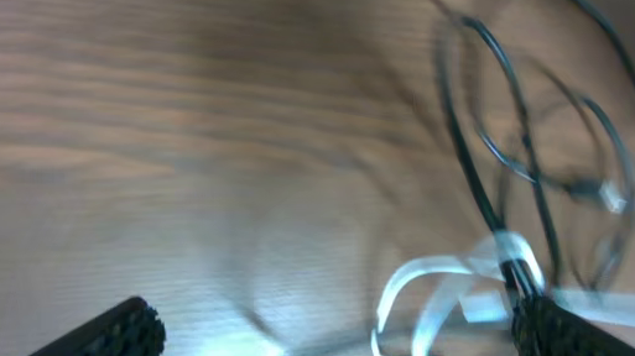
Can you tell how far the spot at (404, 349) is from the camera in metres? 0.261 metres
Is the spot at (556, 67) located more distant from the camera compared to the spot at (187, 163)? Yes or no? Yes
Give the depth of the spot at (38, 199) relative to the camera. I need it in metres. 0.219 metres
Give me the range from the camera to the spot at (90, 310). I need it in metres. 0.224 metres
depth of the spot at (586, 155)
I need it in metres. 0.293 metres
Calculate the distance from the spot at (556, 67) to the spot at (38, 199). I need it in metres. 0.345 metres
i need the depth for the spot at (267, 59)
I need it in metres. 0.245 metres
